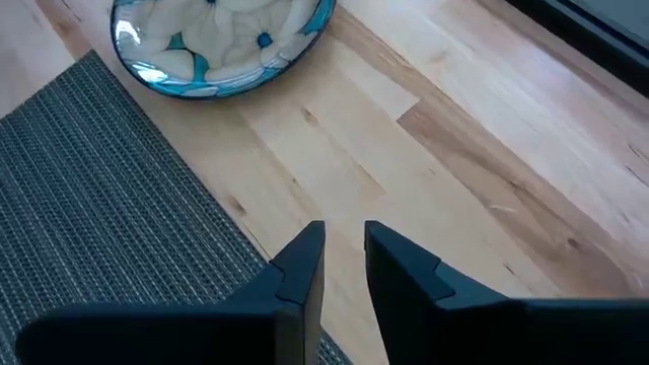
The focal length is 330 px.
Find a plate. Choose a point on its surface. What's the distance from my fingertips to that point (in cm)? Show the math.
Where the fingertips would meet: at (354, 238), depth ≈ 10.9 cm
Plate: at (204, 49), depth ≈ 30.2 cm
Ahead = object depth - fingertip depth = 30.2 - 10.9 = 19.3 cm
Right of the fingertips ≈ -11.9 cm
Down from the fingertips ≈ -14.0 cm
Total distance = √(ahead² + right² + down²) = √(19.3² + (-11.9)² + (-14.0)²) = 26.6 cm
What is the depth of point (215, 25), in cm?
30.8
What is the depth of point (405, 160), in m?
0.258
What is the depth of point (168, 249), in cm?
26.0
